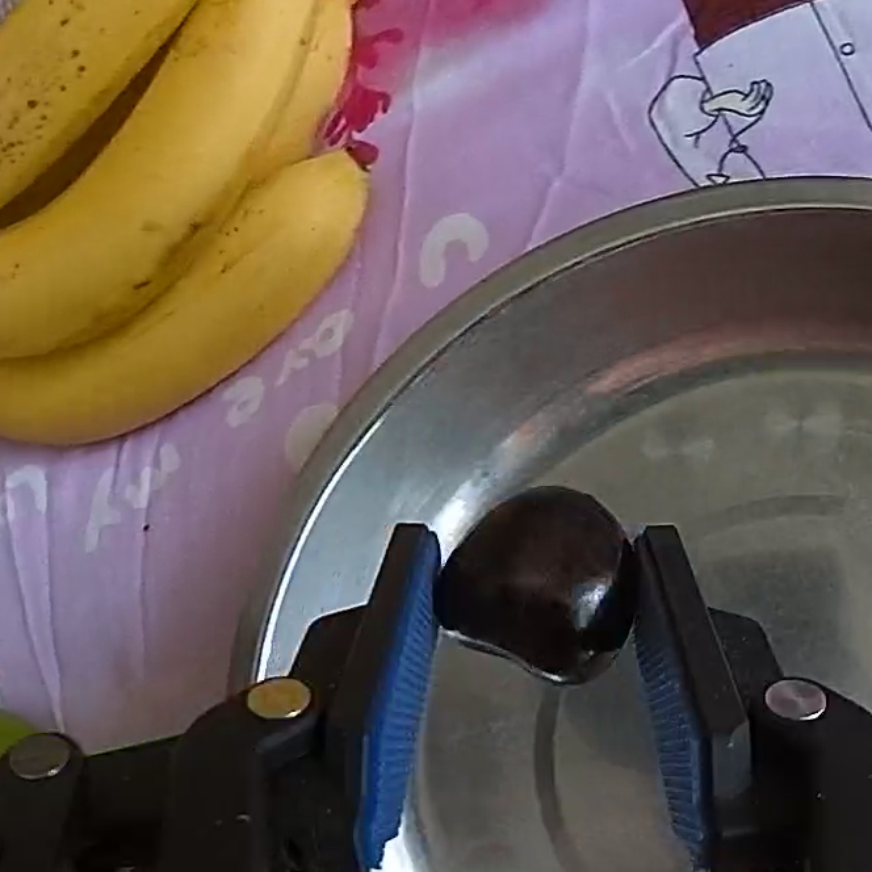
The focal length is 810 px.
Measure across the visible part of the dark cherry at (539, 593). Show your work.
Actual size ≈ 2.8 cm
Endpoints: (510, 660), (583, 493)
Apparent size = sqrt((583 - 510)^2 + (660 - 493)^2) = 182 px
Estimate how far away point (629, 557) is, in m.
0.12
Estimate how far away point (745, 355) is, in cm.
17.8
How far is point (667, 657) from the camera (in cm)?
9.0
